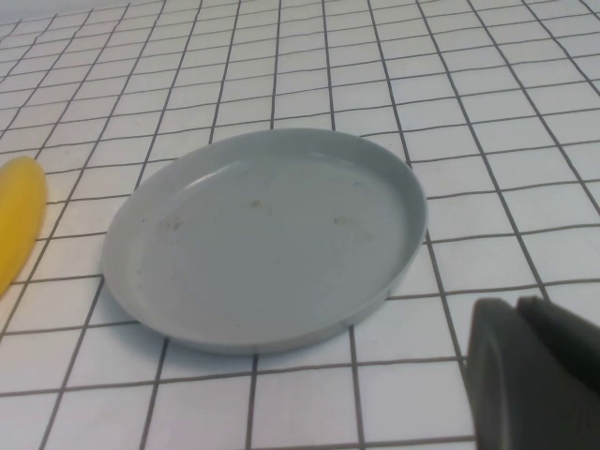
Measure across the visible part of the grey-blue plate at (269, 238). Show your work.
Real size ≈ 18.3 cm
Edges: (103, 257), (426, 226)
Size in pixels = √((426 − 103)² + (257 − 226)²) = 324 px
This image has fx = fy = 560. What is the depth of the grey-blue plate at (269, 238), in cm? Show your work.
Depth = focal length × real size ÷ size in pixels = 560 × 18.3 ÷ 324 = 31.6 cm
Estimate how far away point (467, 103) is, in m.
0.43
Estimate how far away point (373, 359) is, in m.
0.27
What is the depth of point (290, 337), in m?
0.27
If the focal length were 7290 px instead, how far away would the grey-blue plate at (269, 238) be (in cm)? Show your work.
Depth = focal length × real size ÷ size in pixels = 7290 × 18.3 ÷ 324 = 411.8 cm
